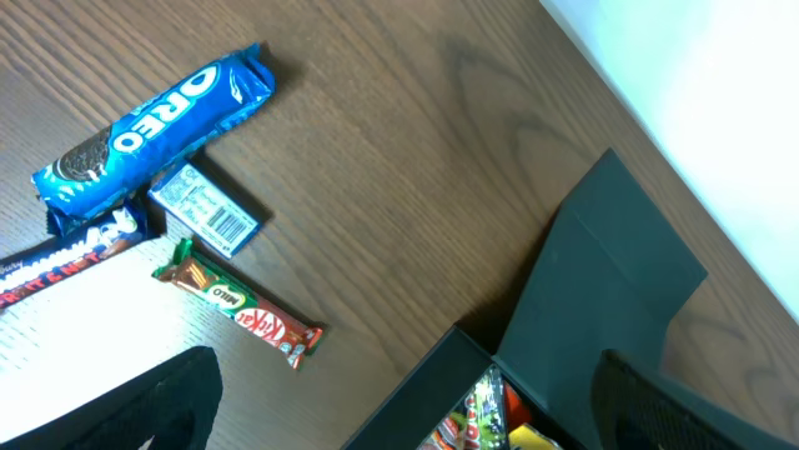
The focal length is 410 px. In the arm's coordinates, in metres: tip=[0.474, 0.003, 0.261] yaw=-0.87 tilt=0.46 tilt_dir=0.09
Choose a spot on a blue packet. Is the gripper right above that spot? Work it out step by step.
Blue packet: at (104, 169)
Spot straight below the gripper: (316, 238)
Gap right in the image ~ -0.144 m
Gap up in the image ~ 0.055 m
Image right, in the arm's axes = (cos(yaw), sin(yaw)) = (cos(-0.87), sin(-0.87)) = (0.645, -0.764)
Image up, in the arm's axes = (-sin(yaw), cos(yaw)) = (0.764, 0.645)
Move = gap right * image right + gap up * image up = -0.144 * (0.645, -0.764) + 0.055 * (0.764, 0.645) = (-0.051, 0.145) m
Goal = tip + move = (0.474, 0.003) + (-0.051, 0.145) = (0.423, 0.148) m
Length of the move = sqrt((-0.051)**2 + 0.145**2) = 0.154 m
Lined up (within 0.02 m)? 0.154 >= 0.02, so no
